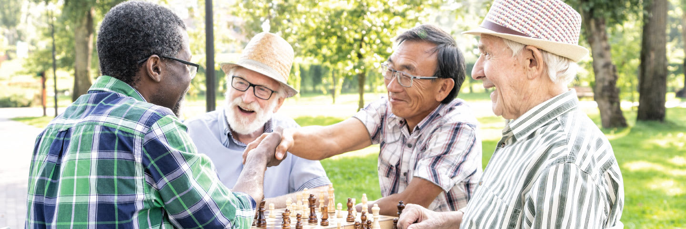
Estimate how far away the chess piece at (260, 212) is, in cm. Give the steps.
Opposite edges: (263, 199), (263, 228)
Real size ≈ 15.2 cm
Apparent size = 228 - 199 = 29 px
Focal length ≈ 550 px
Distance = focal length × real size / apparent size = 550 × 15.2 / 29 = 288.3 cm
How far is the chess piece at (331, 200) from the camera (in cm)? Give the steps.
Opposite edges: (329, 184), (330, 213)
Real size ≈ 16.9 cm
Apparent size = √((330 - 329)² + (213 - 184)²) = 29 px
Distance = focal length × real size / apparent size = 550 × 16.9 / 29 = 320.5 cm
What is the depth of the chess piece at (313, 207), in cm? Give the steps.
Opposite edges: (312, 194), (312, 223)
Real size ≈ 16.3 cm
Apparent size = 223 - 194 = 29 px
Distance = focal length × real size / apparent size = 550 × 16.3 / 29 = 309.1 cm
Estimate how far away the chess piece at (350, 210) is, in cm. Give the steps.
Opposite edges: (350, 198), (350, 222)
Real size ≈ 13.2 cm
Apparent size = 222 - 198 = 24 px
Distance = focal length × real size / apparent size = 550 × 13.2 / 24 = 302.5 cm
